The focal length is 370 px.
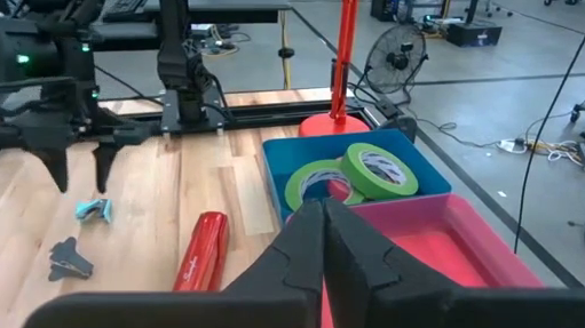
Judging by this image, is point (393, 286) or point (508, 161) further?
point (508, 161)

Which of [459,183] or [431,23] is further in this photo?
[431,23]

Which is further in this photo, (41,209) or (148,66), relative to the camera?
(148,66)

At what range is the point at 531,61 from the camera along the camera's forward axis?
12.752 ft

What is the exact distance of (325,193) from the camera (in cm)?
61.8

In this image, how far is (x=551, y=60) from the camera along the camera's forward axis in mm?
3935

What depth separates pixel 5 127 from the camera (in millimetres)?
448

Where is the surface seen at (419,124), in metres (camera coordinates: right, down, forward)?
(0.911, -0.289, 2.657)

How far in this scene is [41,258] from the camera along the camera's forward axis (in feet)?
1.590

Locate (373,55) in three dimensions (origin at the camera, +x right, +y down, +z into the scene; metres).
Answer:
(0.617, -0.827, 2.794)

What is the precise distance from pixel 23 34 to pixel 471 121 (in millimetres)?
2831

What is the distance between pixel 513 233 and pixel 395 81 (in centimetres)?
151.7

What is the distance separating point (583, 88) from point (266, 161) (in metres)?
3.829

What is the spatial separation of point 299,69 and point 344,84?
284.7cm

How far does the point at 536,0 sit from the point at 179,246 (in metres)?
7.439

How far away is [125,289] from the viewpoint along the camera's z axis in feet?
1.484

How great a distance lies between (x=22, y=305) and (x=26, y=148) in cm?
18.8

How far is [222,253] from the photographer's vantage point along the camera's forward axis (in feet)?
1.565

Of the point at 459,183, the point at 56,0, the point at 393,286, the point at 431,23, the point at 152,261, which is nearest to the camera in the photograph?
the point at 393,286

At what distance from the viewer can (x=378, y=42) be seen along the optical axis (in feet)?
9.001

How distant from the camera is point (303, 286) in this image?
60 millimetres

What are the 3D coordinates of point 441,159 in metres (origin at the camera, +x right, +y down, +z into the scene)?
(0.919, -0.030, 2.297)

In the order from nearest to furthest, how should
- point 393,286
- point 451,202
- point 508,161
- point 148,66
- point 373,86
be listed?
1. point 393,286
2. point 451,202
3. point 508,161
4. point 373,86
5. point 148,66
